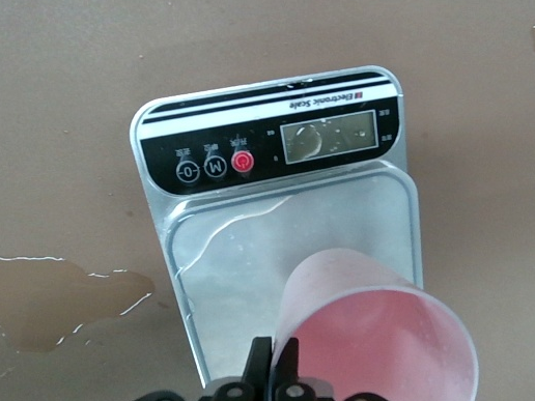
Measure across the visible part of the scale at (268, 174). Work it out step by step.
Actual size ≈ 14.2 cm
Edges: (162, 248), (408, 175)
Size in pixels = sqrt((408 - 162)^2 + (248 - 175)^2) = 257 px
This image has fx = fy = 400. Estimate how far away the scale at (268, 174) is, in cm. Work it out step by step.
Distance = focal length * actual size / size in pixels = 400 * 14.2 / 257 = 22.1 cm
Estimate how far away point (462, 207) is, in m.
0.285
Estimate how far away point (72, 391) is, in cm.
25.9
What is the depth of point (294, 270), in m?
0.223
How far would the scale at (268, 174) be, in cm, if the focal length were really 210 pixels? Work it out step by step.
Distance = focal length * actual size / size in pixels = 210 * 14.2 / 257 = 11.6 cm
